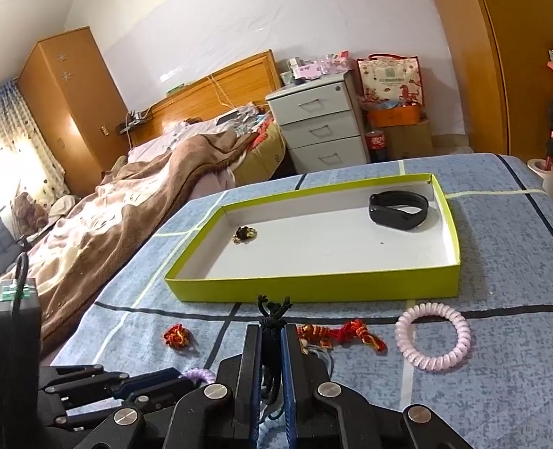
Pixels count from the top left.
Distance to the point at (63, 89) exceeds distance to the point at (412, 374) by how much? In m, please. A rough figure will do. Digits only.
1.5
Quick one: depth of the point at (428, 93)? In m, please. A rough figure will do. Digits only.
1.4
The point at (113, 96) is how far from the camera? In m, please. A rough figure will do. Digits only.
2.1
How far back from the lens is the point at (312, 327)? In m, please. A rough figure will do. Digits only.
0.2
